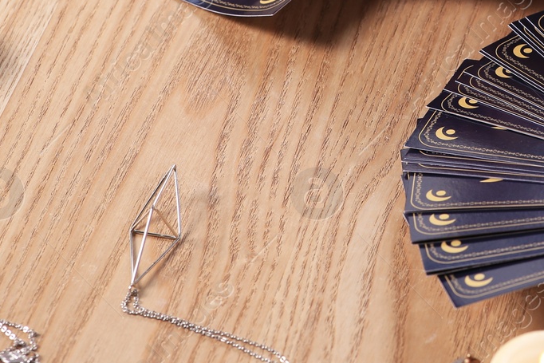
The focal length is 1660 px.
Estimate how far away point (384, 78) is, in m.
0.641
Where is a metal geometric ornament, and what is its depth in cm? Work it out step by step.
Position in the image: (148, 224)
Opposite edges: (134, 287), (175, 166)
Size in pixels = √((175 - 134)² + (287 - 166)²) = 128 px
Real size ≈ 4.6 cm
Distance = focal length × real size / size in pixels = 1660 × 4.6 / 128 = 59.7 cm
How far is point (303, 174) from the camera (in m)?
0.611
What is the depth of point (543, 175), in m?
0.588
